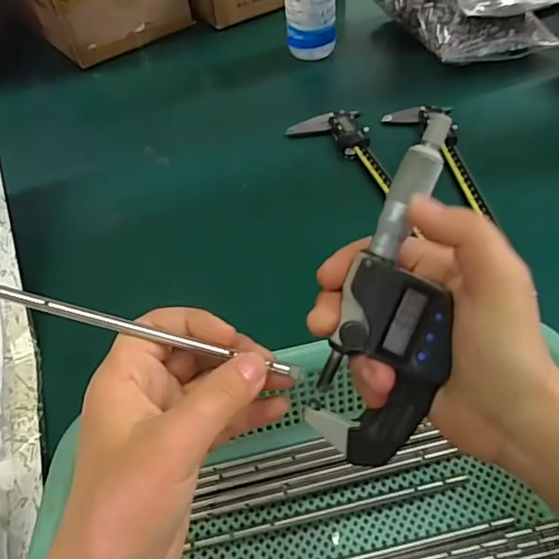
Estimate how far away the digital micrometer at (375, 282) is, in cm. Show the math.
Edge pixels: (451, 117), (351, 464)
Real span ≈ 16.0 cm
Span in the image = √((451 − 351)² + (464 − 117)²) = 361 px
Focal length ≈ 510 px
Depth = focal length × real span / span in the image = 510 × 16.0 / 361 = 22.6 cm
